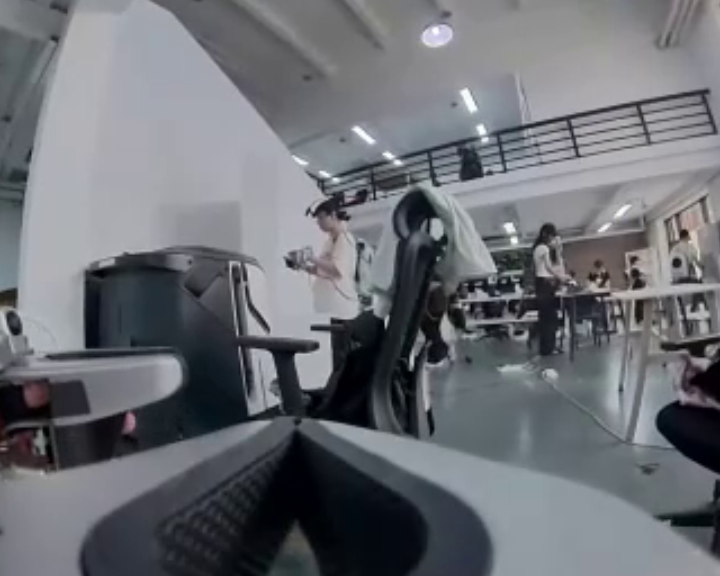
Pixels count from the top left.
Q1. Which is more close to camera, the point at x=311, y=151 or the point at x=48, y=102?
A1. point at x=48, y=102

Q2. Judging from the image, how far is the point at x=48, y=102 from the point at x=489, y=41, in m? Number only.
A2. 6.72

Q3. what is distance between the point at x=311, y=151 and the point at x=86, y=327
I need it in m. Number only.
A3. 7.25

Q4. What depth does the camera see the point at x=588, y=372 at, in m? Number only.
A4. 3.01

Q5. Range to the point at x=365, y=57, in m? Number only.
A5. 5.97

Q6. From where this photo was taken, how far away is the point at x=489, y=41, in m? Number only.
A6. 5.15

